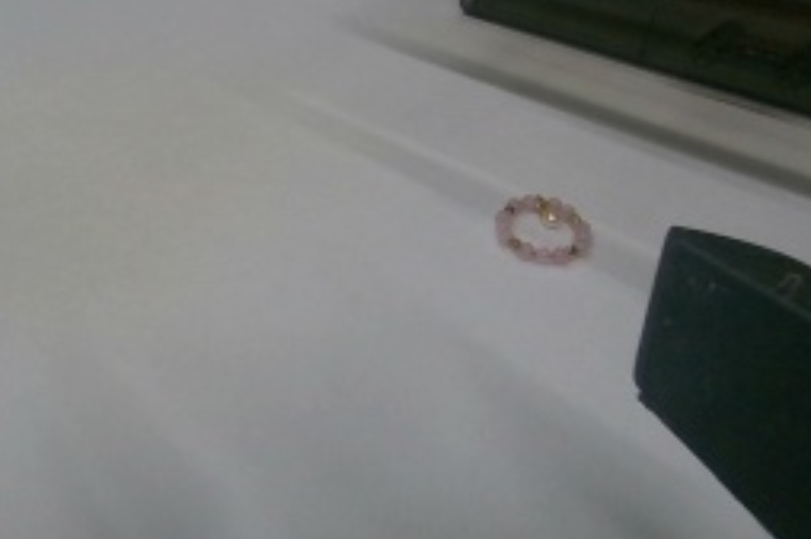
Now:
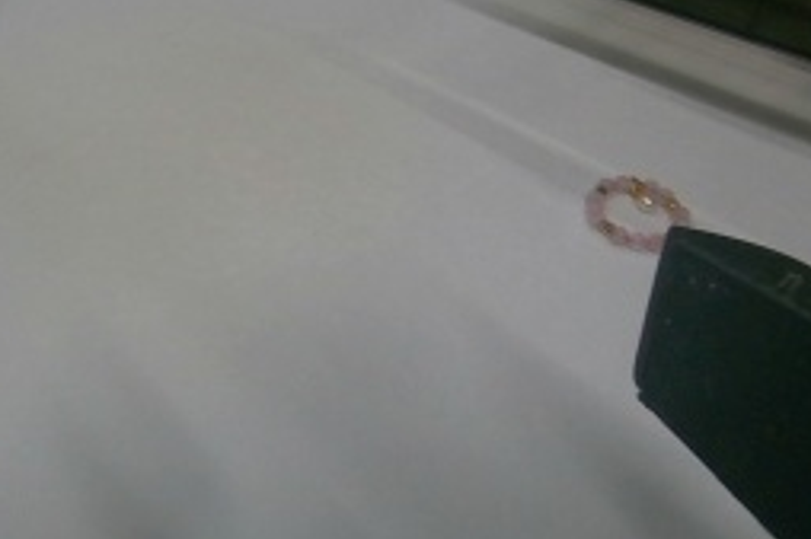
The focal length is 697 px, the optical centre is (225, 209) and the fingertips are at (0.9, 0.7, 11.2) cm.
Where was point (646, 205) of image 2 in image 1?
[550, 221]
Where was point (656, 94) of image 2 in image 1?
[559, 119]
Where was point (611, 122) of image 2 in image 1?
[518, 147]
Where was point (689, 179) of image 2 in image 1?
[589, 196]
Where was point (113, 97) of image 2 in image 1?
[43, 141]
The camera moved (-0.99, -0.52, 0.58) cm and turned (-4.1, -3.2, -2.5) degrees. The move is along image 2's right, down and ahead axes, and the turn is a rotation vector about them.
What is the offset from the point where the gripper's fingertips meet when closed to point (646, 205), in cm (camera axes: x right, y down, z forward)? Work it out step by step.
Same point in image 1: (550, 221)
Lens distortion: small
Without the rotation = (550, 221) rotated by (4.1, 3.2, 2.5) degrees = (599, 186)
Parallax in x = 599 - 646 = -47 px
Pixels from centre = 599 - 225 = 374 px
Depth = (focal length * move right - pixels from centre * move ahead) / parallax = (697 * (-0.99) - 374 * 0.58) / (-47) = (-690.03 - 216.92) / (-47) = -906.95 / (-47) = 19.3 cm
Right of the camera = (x - centre x) * depth / focal length = (646 - 225) * 19.3 / 697 = 11.7 cm
Down from the camera = (y - centre y) * depth / focal length = (205 - 209) * 19.3 / 697 = -0.1 cm
From the fingertips = (right, down, depth) - fingertips = (11.7, -0.1, 19.3) - (0.9, 0.7, 11.2) = (10.8, -0.8, 8.1) cm
Would the fingertips close on that exact spot? no
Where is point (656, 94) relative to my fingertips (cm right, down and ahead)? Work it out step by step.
Same point in image 1: (559, 119)
Lens distortion: small
Without the rotation = (559, 119) rotated by (4.1, 3.2, 2.5) degrees = (617, 81)
Parallax in x = 617 - 656 = -39 px
Pixels from centre = 617 - 225 = 392 px
Depth = (focal length * move right - pixels from centre * move ahead) / parallax = (697 * (-0.99) - 392 * 0.58) / (-39) = (-690.03 - 227.36) / (-39) = -917.39 / (-39) = 23.5 cm
Right of the camera: about 14.7 cm
Down from the camera: about -3.9 cm
From the fingertips = (right, down, depth) - fingertips = (14.7, -3.9, 23.5) - (0.9, 0.7, 11.2) = (13.8, -4.6, 12.3) cm
Would the fingertips close on that exact spot? no
